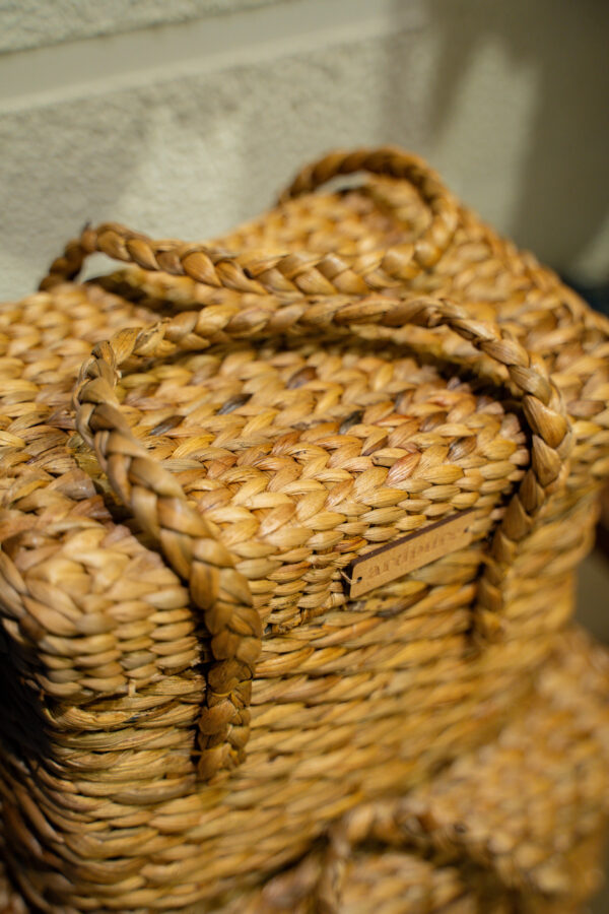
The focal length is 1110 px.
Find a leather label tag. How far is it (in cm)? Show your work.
Pixel: (410, 552)
Edge pixels: (350, 583), (475, 514)
Apparent size = sqrt((475 - 350)^2 + (583 - 514)^2) = 143 px
True size ≈ 6.4 cm
Distance = focal length * true size / apparent size = 1110 * 6.4 / 143 = 49.7 cm
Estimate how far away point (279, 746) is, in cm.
52.6
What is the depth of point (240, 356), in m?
0.547
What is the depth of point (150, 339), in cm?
49.5
